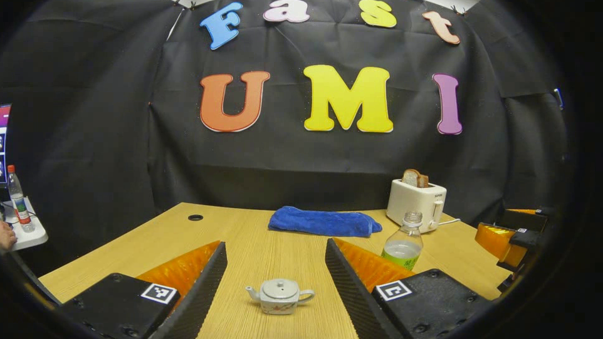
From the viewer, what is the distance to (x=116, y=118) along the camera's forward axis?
53.3 centimetres

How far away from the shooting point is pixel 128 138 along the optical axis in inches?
23.65

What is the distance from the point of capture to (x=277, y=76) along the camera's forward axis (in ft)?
2.354

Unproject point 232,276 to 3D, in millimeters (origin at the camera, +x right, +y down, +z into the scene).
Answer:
(-127, 242, 325)

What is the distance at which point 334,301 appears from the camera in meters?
0.271

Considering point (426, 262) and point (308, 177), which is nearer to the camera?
point (426, 262)

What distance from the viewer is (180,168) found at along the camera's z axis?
745mm

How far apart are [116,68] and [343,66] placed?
38.70 inches

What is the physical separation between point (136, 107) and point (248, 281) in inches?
35.01

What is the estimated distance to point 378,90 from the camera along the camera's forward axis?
2.221ft

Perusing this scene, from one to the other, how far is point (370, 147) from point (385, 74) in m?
0.350

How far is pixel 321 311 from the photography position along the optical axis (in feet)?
0.809

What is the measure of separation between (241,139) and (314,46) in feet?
1.762

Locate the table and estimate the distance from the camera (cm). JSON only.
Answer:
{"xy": [261, 245], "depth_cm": 47.2}

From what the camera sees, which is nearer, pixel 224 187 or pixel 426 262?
pixel 426 262

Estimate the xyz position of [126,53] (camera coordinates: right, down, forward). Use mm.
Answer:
(-771, -605, 488)

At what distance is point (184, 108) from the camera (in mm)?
717

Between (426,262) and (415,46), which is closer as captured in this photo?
(426,262)
